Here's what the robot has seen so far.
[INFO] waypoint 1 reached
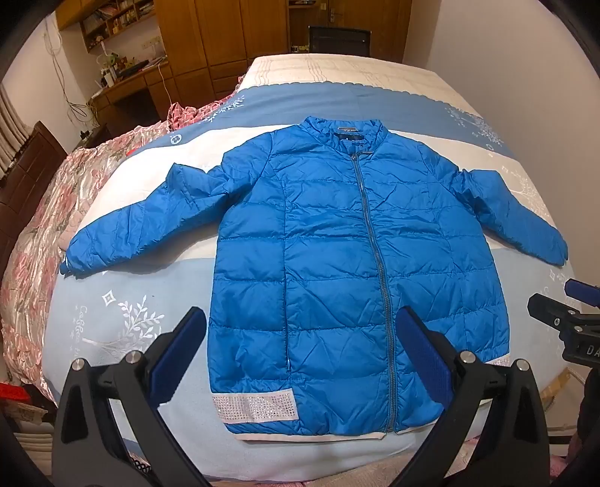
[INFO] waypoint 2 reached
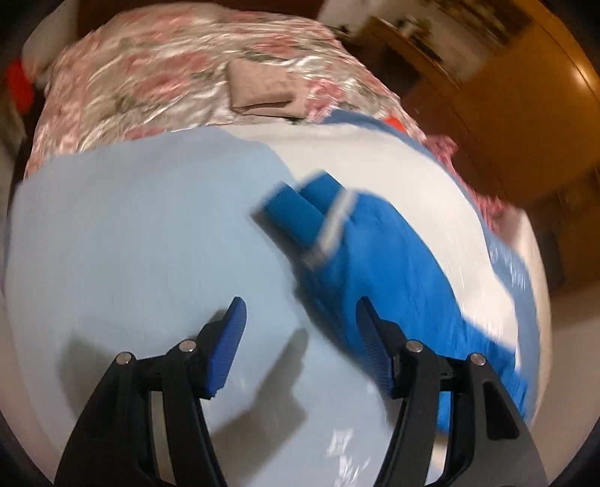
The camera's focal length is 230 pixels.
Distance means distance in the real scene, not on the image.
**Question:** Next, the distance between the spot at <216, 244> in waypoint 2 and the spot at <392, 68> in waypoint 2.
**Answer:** 232.1 cm

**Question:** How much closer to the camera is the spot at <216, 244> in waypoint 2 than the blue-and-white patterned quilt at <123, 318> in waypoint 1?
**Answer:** 11.6 cm

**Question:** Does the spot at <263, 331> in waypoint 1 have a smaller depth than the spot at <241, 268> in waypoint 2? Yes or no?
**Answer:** no

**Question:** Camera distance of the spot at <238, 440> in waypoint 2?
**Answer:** 12.5 cm

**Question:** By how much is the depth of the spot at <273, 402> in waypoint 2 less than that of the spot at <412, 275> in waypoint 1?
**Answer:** 15.2 cm

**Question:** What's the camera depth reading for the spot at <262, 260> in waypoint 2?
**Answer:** 18.2 cm

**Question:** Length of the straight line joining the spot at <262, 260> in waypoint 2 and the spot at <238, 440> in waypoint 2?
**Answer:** 14.8 cm

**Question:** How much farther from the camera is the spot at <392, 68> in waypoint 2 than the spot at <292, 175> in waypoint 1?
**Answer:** 112.5 cm

